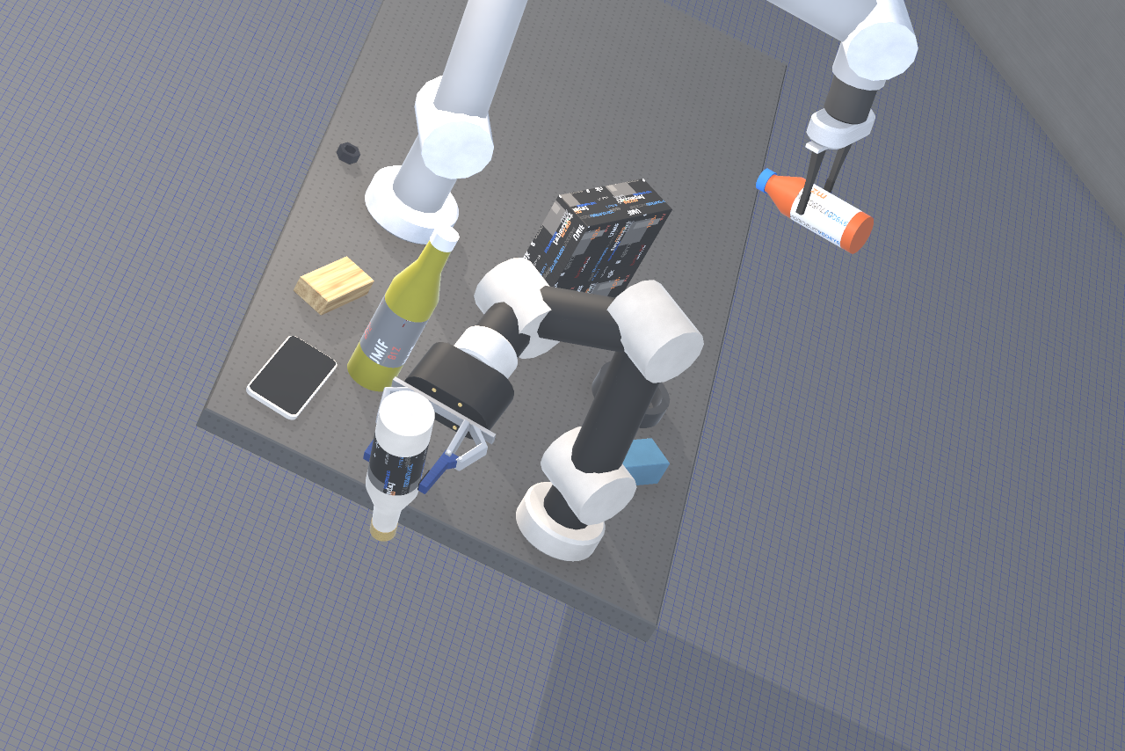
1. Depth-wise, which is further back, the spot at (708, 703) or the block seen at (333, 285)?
Farther: the spot at (708, 703)
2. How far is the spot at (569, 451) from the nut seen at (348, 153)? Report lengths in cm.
65 cm
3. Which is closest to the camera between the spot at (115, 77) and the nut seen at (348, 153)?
The nut seen at (348, 153).
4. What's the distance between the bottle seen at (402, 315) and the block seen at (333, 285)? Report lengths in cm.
18 cm
